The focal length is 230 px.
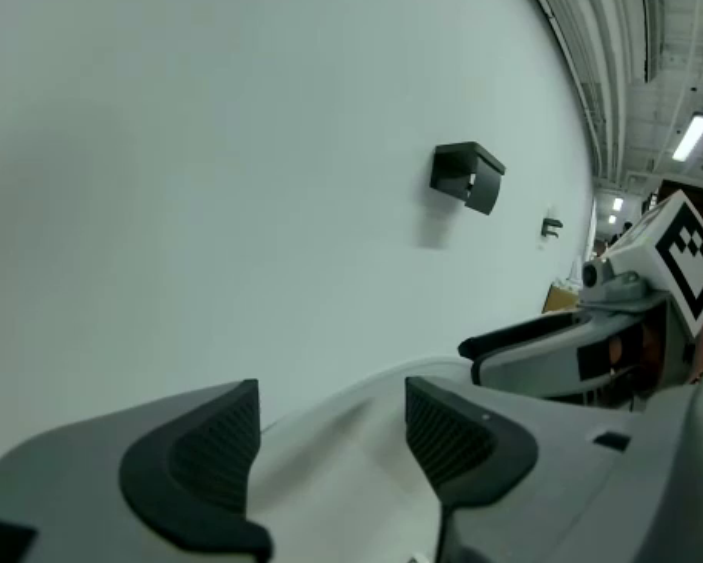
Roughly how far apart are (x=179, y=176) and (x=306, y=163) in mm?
196

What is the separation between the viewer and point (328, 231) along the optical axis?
1.344 ft

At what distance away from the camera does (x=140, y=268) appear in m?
0.260

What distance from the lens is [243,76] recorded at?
0.804ft

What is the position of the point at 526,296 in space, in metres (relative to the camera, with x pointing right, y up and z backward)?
(1.112, -0.103, -1.291)

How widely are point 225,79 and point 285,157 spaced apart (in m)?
0.150

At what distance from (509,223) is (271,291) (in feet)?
3.077

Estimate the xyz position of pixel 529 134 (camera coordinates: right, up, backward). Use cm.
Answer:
(80.0, 63.4, -77.5)

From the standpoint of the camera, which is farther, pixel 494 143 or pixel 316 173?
pixel 494 143

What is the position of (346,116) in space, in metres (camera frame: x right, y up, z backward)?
(-0.005, 0.291, -0.353)

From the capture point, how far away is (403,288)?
1.879 feet

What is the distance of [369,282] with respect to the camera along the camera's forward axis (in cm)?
50.6

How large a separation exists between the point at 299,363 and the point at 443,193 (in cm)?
52.4

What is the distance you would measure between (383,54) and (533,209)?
3.444 feet

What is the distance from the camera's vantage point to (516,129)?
27.18 inches

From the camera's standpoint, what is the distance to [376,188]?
435 millimetres

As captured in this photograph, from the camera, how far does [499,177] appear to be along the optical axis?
49.4 cm

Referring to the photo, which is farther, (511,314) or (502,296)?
(511,314)

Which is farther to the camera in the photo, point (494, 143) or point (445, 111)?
point (494, 143)

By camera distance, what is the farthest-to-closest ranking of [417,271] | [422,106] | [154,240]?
[417,271] → [422,106] → [154,240]

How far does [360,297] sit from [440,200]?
319 mm

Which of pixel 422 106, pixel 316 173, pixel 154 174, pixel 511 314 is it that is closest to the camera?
pixel 154 174

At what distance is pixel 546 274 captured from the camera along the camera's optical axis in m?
1.514
